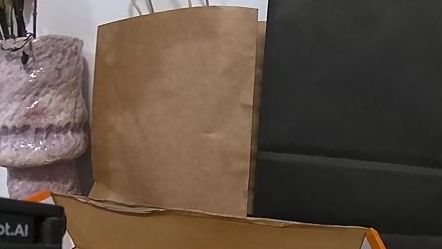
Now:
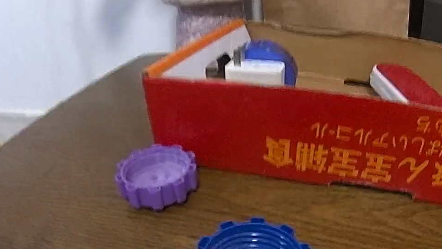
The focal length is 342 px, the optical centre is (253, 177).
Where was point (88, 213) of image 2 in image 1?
out of view
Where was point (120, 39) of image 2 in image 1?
out of view
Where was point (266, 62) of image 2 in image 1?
out of view
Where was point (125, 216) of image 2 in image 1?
out of view
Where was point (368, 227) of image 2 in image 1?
out of view
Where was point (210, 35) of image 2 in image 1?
out of view
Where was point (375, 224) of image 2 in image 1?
out of view
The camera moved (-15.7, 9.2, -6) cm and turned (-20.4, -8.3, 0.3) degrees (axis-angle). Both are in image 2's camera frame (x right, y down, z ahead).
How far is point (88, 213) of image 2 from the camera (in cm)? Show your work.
In image 1: out of view, so can't triangulate
Depth by eye ≈ 21.1 cm
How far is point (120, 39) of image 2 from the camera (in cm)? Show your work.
In image 1: out of view, so can't triangulate
Depth by eye ≈ 57.8 cm
